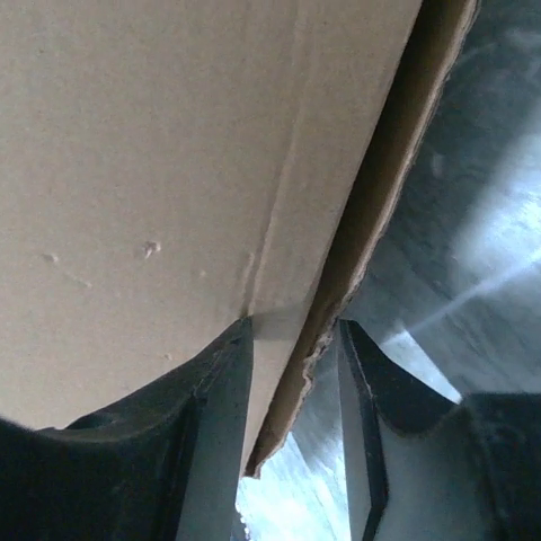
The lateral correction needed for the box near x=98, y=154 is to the left.
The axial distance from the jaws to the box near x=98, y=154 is 0.8 centimeters.
